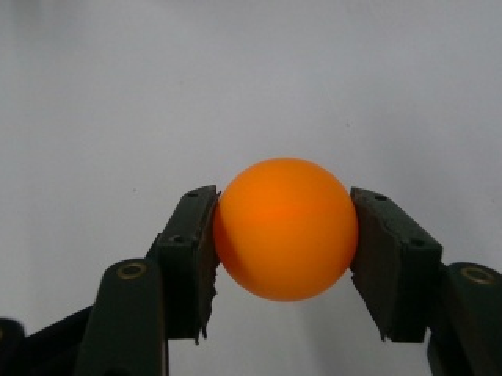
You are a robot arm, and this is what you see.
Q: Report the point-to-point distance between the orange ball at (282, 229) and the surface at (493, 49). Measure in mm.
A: approx. 217 mm
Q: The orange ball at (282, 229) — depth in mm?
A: approx. 79 mm
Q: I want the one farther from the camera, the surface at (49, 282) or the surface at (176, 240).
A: the surface at (49, 282)
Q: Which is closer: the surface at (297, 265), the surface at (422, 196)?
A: the surface at (297, 265)
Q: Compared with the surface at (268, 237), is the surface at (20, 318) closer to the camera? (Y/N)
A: N
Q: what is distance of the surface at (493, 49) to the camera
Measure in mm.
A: approx. 211 mm
